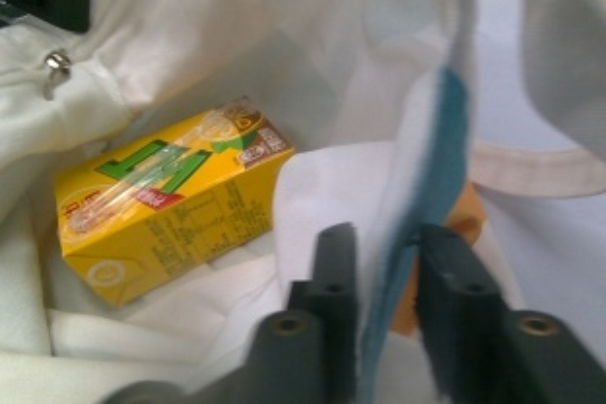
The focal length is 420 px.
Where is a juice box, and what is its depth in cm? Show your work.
Location: (166, 202)
Endpoints: (62, 253), (286, 141)
Apparent size = √((286 - 62)² + (253 - 141)²) = 250 px
True size ≈ 10.3 cm
Depth = focal length · true size / apparent size = 420 · 10.3 / 250 = 17.3 cm
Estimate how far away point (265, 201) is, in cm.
20.1
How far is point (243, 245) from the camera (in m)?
0.21
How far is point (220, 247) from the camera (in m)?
0.20
